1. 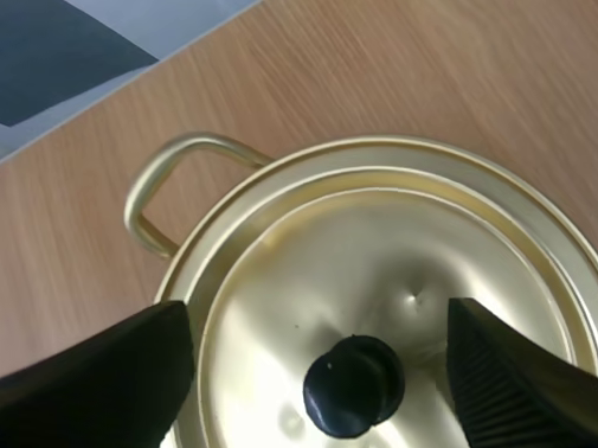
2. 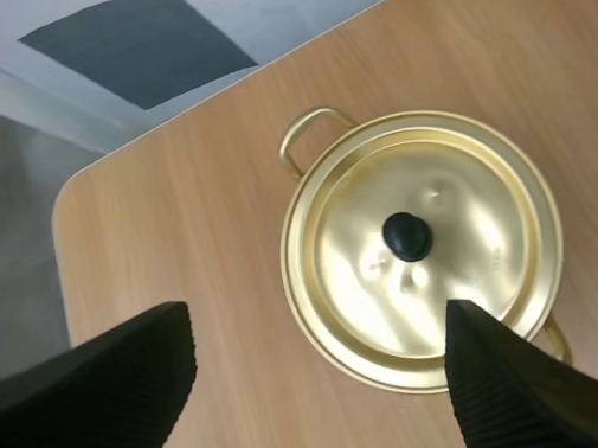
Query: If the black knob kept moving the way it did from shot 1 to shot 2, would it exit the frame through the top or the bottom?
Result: The top
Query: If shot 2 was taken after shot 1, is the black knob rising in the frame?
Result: Yes
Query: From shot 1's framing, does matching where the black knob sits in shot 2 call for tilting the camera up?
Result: No
